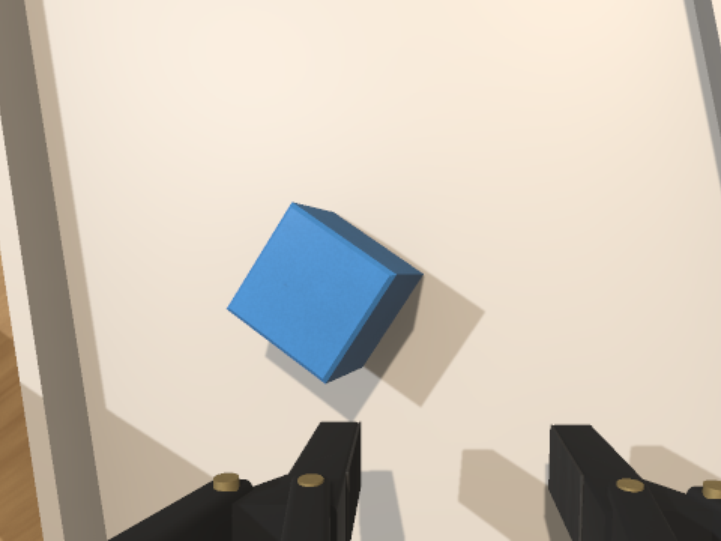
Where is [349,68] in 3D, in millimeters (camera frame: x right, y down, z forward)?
(-3, -63, 215)

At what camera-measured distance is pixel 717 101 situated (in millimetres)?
179

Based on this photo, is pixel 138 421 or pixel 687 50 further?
pixel 138 421

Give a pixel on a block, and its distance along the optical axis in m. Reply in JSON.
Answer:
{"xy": [323, 292], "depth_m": 0.180}

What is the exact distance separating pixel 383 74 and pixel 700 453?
0.466 feet

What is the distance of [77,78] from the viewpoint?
24.5cm

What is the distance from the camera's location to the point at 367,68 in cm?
21.3

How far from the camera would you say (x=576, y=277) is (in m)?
0.194

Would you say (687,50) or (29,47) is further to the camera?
(29,47)

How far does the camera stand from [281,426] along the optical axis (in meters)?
0.221

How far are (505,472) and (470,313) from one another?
0.047 meters

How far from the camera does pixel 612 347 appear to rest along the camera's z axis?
0.191m

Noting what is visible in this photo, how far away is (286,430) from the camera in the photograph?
0.221 metres

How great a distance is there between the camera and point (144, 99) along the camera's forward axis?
0.237 meters

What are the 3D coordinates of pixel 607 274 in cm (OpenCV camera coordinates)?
(7.0, 0.1, 19.1)

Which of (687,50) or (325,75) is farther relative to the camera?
(325,75)

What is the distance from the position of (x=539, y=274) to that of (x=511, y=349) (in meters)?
0.023

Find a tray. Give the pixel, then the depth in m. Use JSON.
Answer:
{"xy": [463, 161], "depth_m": 0.204}

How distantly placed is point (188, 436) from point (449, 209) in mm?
114
